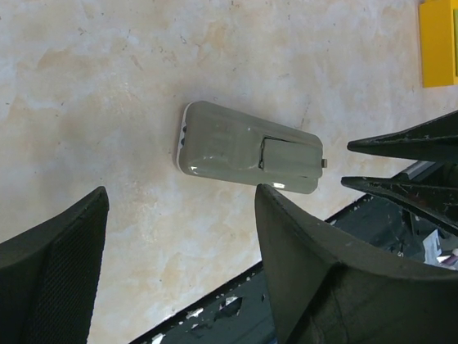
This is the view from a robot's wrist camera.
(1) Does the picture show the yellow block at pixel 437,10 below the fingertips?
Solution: no
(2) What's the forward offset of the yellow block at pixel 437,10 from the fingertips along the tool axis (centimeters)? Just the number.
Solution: 29.1
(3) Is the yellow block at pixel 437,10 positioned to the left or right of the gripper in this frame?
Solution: right
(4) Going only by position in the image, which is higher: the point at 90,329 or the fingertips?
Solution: the fingertips
